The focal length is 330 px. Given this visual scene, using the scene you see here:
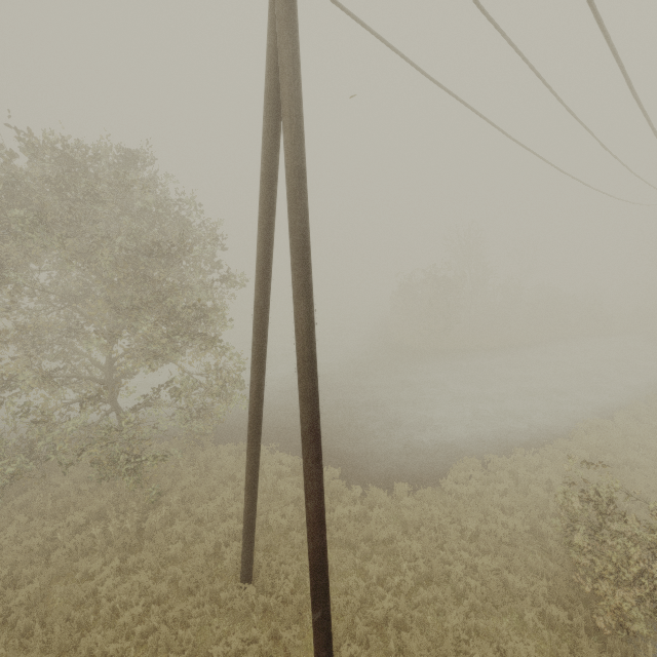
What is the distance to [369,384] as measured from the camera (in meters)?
20.6

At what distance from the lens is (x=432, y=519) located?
9789 mm

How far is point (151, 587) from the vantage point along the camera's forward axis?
7848mm

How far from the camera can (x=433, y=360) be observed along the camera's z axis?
24.9 m

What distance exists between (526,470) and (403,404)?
21.5 feet

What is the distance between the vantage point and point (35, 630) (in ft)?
23.1

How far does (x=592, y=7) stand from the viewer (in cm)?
495

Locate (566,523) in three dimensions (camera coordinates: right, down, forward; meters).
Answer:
(5.47, 4.48, 7.57)

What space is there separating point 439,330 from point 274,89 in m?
25.8

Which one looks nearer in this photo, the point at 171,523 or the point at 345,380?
the point at 171,523

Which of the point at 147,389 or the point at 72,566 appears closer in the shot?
the point at 72,566

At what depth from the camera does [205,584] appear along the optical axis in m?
7.96

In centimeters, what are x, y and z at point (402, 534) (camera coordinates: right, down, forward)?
(219, 606, 967)

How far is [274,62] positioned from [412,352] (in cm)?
2487

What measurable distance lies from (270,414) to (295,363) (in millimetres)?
7827

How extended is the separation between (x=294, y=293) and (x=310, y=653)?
7809mm

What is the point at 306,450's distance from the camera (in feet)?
13.1

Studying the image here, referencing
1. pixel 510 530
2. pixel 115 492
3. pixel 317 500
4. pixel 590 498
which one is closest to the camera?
pixel 317 500

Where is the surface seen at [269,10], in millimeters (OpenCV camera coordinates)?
(-604, -3249, 3359)

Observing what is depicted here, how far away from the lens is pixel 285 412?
17078mm

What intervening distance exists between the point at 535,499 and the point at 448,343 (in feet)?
58.7

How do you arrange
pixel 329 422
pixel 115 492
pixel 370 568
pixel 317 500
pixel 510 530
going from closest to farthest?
pixel 317 500, pixel 370 568, pixel 510 530, pixel 115 492, pixel 329 422

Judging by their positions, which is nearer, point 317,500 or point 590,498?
point 317,500
